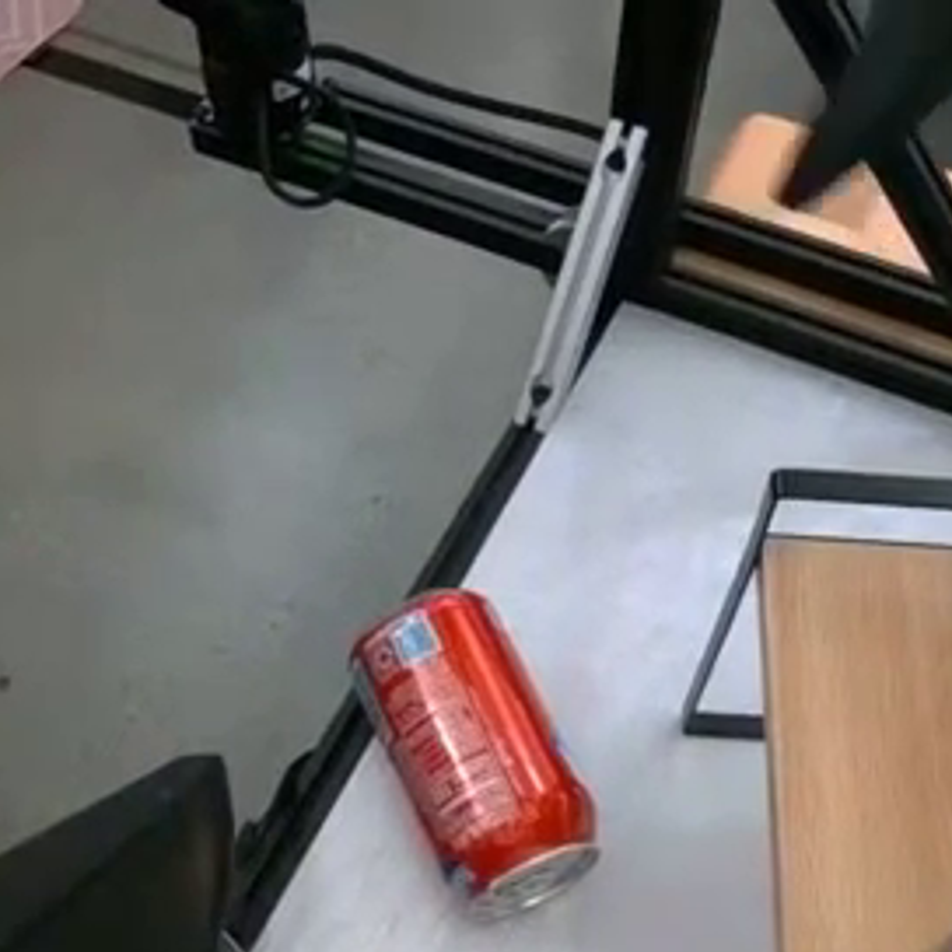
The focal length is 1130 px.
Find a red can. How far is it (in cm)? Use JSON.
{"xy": [449, 698], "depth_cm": 43.1}
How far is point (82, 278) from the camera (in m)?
1.79
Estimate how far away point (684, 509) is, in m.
0.56
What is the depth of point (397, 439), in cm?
162.8
